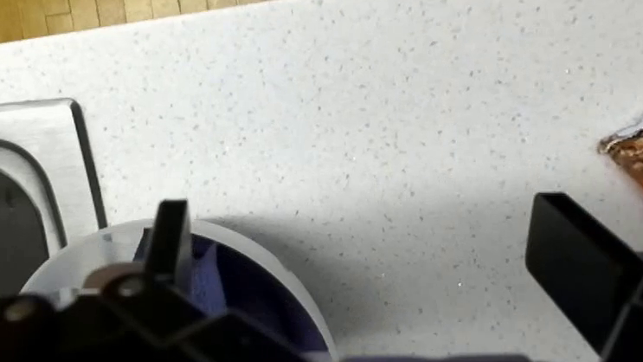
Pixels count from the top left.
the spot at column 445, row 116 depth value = 15.5 inches
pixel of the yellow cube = Not in view
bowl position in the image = column 274, row 261
